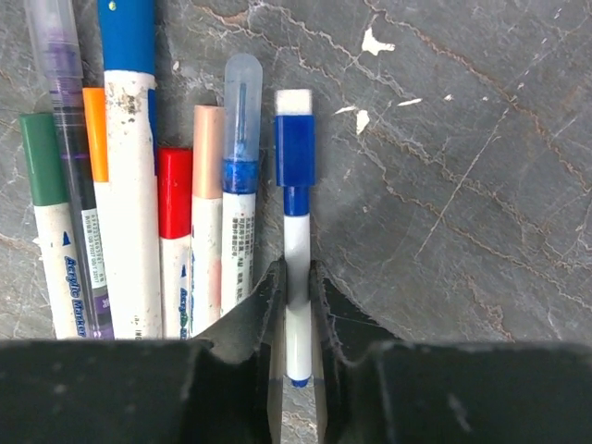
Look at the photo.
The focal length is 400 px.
the surface at (510, 214)–the surface at (567, 289) distance: 4.1 centimeters
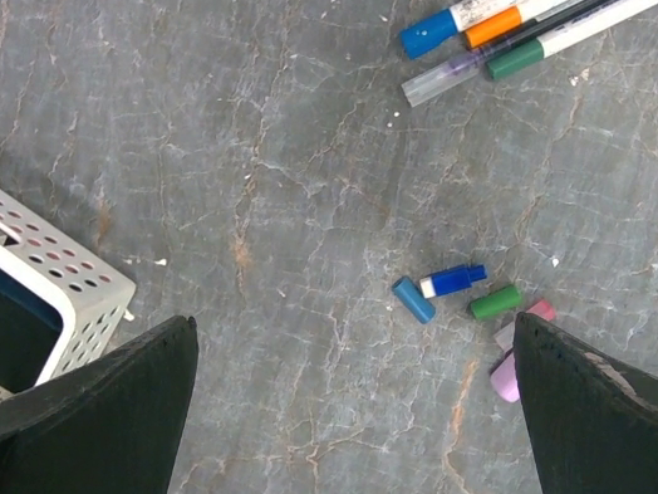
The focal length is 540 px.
the surface at (88, 189)–the surface at (422, 241) distance: 22.8 centimeters
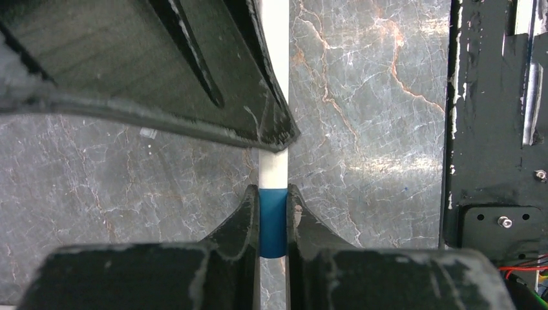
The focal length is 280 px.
the surface at (264, 88)–the surface at (311, 72) distance: 17.6 centimeters
